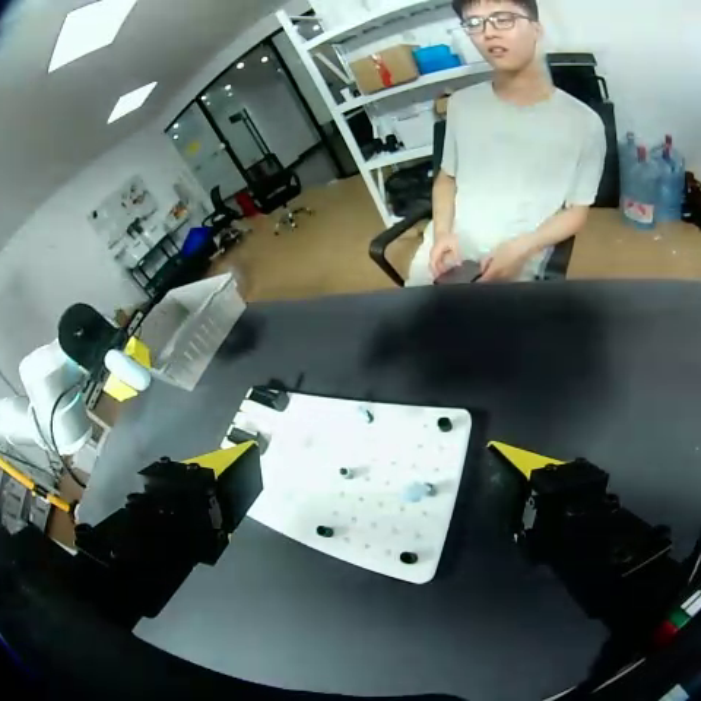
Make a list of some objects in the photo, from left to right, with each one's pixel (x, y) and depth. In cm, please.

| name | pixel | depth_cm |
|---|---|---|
| white plastic basket | [183, 333] | 46.2 |
| black office chair | [224, 216] | 357.6 |
| black office chair | [272, 186] | 293.9 |
| white perforated board | [373, 487] | 25.7 |
| white metal shelf | [405, 155] | 156.5 |

